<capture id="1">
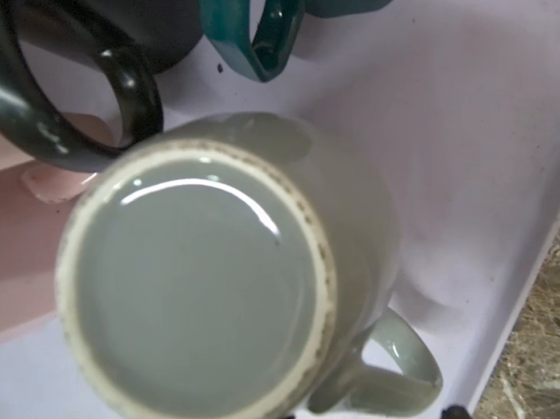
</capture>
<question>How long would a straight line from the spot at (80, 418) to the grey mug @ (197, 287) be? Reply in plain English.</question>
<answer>Around 17.2 centimetres.</answer>
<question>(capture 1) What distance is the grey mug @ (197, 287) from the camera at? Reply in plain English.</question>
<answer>Roughly 7.6 centimetres.</answer>
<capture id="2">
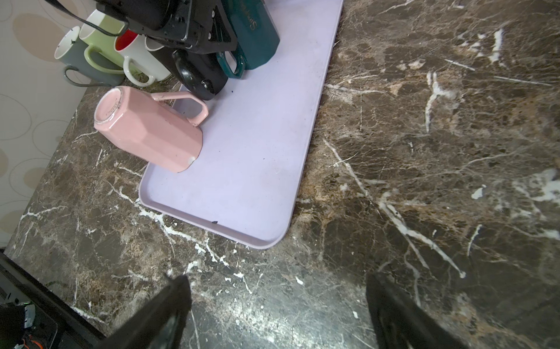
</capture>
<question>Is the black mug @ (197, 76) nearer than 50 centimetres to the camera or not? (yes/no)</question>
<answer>Yes.</answer>
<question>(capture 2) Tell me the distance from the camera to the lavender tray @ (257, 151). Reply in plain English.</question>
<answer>27.0 centimetres.</answer>
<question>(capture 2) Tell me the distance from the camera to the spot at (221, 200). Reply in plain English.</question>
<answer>Maybe 26.9 centimetres.</answer>
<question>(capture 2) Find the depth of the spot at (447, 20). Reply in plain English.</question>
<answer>Roughly 23.0 centimetres.</answer>
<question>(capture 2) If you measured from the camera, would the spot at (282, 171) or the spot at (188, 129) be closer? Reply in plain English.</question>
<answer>The spot at (282, 171) is closer to the camera.</answer>
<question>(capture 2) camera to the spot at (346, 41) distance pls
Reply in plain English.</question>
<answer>The camera is 27.4 centimetres from the spot at (346, 41).</answer>
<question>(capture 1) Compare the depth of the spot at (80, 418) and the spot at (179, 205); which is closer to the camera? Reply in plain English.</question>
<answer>The spot at (179, 205) is closer.</answer>
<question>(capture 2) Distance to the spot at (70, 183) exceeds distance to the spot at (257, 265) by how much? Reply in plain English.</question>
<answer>Roughly 21.2 centimetres farther from the camera.</answer>
